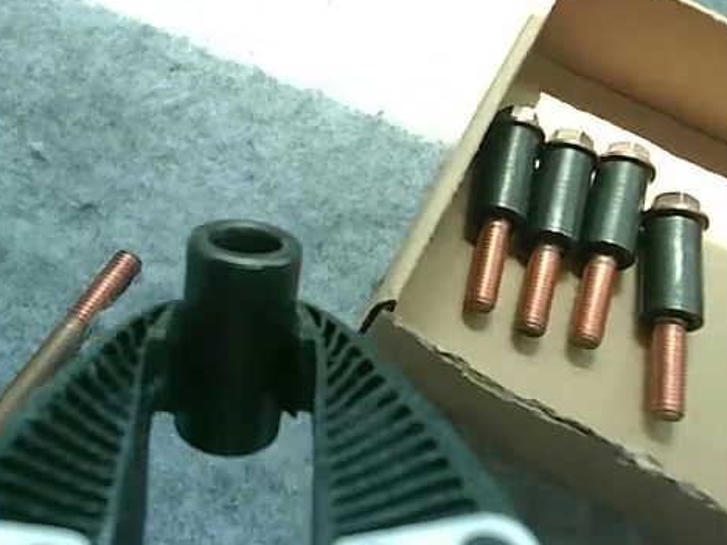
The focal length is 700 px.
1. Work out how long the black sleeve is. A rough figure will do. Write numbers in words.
thirty-eight millimetres
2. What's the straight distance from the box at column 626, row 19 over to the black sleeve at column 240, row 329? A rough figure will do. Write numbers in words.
two hundred eleven millimetres
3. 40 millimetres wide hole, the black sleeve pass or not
yes
